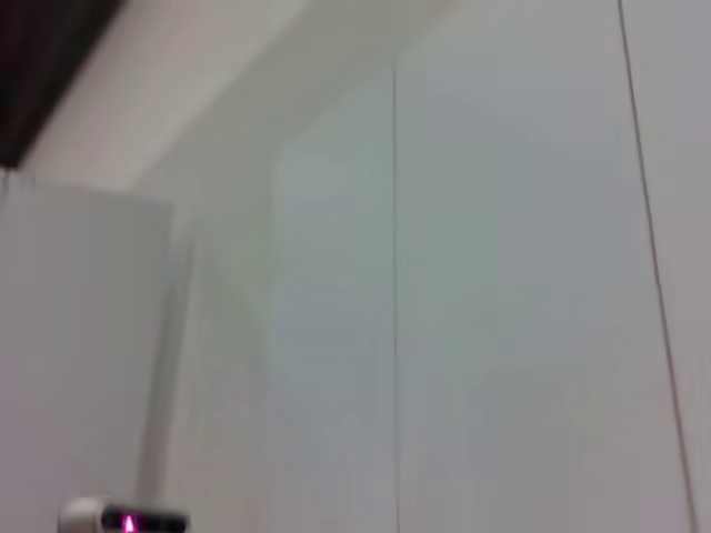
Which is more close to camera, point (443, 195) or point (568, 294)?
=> Point (568, 294).
